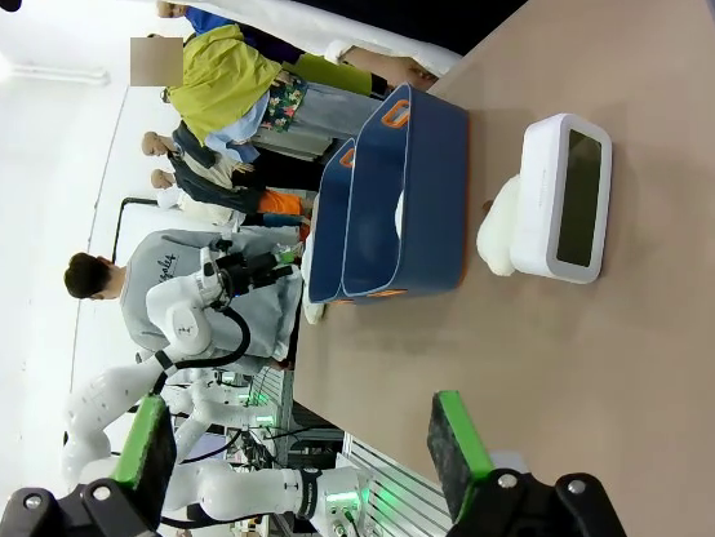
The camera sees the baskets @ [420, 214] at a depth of 54.7 cm.
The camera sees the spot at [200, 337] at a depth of 95.4 cm.
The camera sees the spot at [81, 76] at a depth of 444.9 cm.
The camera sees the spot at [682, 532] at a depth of 23.5 cm.
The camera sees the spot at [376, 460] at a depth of 104.6 cm.
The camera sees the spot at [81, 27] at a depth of 386.1 cm.
